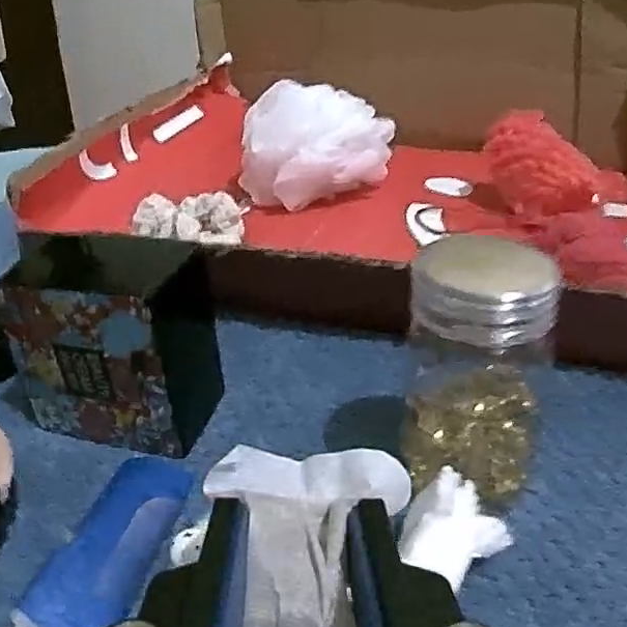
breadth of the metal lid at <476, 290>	3.8 cm
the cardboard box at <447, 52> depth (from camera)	41.6 cm
